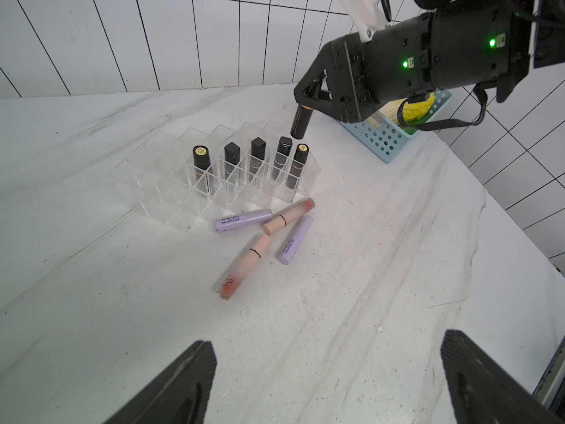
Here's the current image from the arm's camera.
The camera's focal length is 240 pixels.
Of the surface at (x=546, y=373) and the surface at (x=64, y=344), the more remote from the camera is the surface at (x=546, y=373).
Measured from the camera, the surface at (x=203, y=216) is 13.9 inches away.
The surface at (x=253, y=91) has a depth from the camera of 20.2 inches.
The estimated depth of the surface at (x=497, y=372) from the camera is 2.5 inches.
